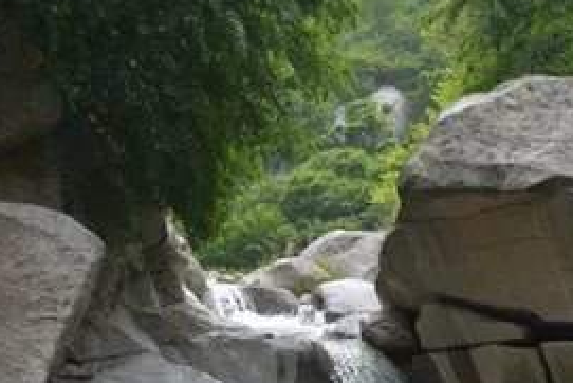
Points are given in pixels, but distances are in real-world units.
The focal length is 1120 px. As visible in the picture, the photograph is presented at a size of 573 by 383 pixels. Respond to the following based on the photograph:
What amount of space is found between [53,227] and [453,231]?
5606 mm

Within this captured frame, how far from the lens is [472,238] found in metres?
14.9

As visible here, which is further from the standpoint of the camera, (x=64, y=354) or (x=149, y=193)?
(x=149, y=193)

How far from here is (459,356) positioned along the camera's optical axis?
15912 millimetres

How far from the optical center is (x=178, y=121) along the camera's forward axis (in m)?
15.0

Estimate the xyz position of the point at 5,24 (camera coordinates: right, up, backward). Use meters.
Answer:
(-3.31, 1.96, -13.47)

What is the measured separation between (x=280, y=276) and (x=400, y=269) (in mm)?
9930

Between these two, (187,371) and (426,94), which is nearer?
(187,371)

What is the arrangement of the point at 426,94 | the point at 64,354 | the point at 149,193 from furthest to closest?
the point at 426,94
the point at 149,193
the point at 64,354

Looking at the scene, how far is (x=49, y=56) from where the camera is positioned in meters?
13.0

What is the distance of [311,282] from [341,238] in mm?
2773

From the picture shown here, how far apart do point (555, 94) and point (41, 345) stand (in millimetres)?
7541

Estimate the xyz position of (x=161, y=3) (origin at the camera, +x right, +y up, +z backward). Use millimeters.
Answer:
(-1491, 2250, -13643)

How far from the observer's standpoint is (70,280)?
1170cm

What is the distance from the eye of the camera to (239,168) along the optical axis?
1637 centimetres

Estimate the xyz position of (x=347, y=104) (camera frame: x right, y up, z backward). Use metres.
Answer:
(2.68, 3.76, -49.00)

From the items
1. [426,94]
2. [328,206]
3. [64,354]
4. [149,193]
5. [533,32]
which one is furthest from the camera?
[426,94]

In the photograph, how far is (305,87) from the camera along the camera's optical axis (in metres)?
15.9

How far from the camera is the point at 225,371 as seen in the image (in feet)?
54.0

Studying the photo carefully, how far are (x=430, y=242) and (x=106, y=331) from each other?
454 centimetres

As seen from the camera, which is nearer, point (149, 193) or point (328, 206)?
point (149, 193)

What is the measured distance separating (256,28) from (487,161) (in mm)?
3391

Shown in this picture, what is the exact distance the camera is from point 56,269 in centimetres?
1172
